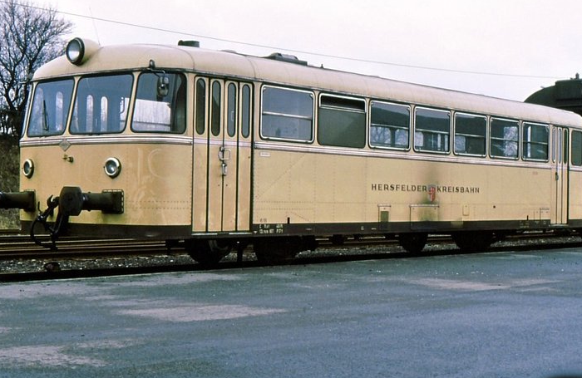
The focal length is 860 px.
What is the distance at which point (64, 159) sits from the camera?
1262cm

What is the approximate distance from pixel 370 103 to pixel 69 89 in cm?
507

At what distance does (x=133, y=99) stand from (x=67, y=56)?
1470 millimetres

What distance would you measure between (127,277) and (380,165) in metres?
5.50

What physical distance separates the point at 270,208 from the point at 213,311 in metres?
4.74

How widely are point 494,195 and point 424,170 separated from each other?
2599 millimetres

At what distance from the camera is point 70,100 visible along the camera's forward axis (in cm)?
1290

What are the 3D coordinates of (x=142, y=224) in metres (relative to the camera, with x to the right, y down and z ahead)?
(-2.06, 0.50, 11.94)

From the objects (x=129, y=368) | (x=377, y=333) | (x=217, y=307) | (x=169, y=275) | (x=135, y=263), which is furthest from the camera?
(x=135, y=263)

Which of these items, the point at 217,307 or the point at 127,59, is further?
the point at 127,59

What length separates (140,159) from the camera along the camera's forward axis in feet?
39.5

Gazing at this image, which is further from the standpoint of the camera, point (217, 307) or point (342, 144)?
point (342, 144)

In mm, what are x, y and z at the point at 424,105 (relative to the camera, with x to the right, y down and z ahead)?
(2491, -1567, 16076)

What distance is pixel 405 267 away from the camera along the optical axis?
14013mm

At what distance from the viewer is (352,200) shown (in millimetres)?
14679

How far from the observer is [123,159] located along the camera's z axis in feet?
39.7

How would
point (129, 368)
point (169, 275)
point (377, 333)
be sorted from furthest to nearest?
1. point (169, 275)
2. point (377, 333)
3. point (129, 368)

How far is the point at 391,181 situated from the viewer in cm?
1548

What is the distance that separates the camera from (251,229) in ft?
42.5

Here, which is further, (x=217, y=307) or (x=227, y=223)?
(x=227, y=223)

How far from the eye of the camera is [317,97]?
1395 centimetres

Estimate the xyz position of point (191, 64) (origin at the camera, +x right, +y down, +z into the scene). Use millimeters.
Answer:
(-1424, -1788, 12382)

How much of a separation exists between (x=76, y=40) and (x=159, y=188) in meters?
2.68
